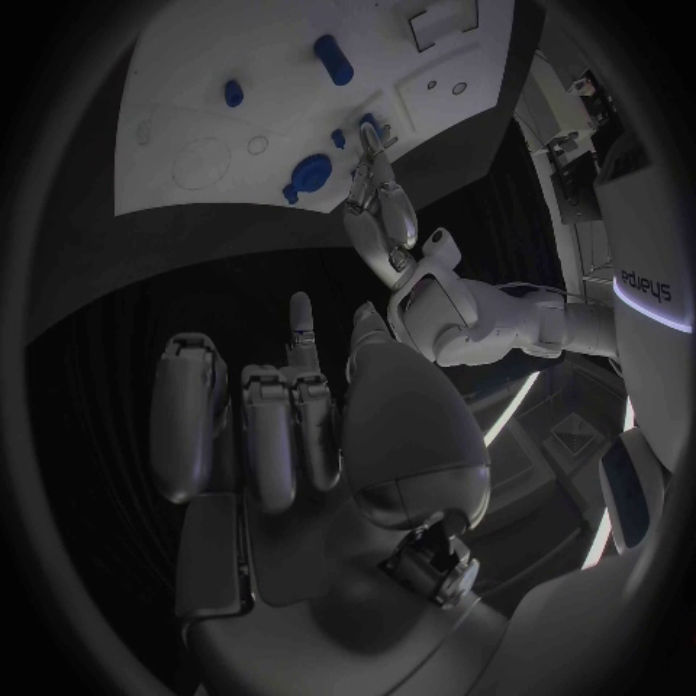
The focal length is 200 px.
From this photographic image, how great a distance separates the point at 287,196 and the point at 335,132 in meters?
0.11

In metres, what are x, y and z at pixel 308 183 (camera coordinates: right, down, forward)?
(-0.052, -0.190, 0.241)

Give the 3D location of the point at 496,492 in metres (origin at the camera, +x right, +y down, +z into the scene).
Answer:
(1.637, 1.241, 1.486)

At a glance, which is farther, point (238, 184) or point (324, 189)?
point (324, 189)

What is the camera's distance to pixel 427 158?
32.3 cm

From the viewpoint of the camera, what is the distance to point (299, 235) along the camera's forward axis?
1.510 ft

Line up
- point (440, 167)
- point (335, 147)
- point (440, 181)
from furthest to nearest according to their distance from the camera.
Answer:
1. point (440, 181)
2. point (440, 167)
3. point (335, 147)

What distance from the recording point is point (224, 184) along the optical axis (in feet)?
0.58

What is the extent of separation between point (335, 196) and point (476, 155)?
0.40 metres

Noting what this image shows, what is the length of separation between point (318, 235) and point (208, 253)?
316 mm

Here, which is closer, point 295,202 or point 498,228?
point 295,202

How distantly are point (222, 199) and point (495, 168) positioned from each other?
1647 millimetres

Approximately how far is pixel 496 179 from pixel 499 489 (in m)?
2.34

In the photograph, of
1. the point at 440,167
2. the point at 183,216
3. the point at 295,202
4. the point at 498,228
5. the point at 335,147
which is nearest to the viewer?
the point at 183,216

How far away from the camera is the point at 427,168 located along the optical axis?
0.37 metres

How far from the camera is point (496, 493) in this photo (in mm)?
1477

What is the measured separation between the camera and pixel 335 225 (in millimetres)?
515

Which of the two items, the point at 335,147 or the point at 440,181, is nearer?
the point at 335,147

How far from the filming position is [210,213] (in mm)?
210

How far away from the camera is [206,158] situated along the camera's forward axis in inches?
5.12

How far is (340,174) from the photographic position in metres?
0.28

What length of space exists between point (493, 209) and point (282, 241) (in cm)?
148.1

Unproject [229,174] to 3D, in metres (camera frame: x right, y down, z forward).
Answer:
(-0.132, -0.161, 0.169)
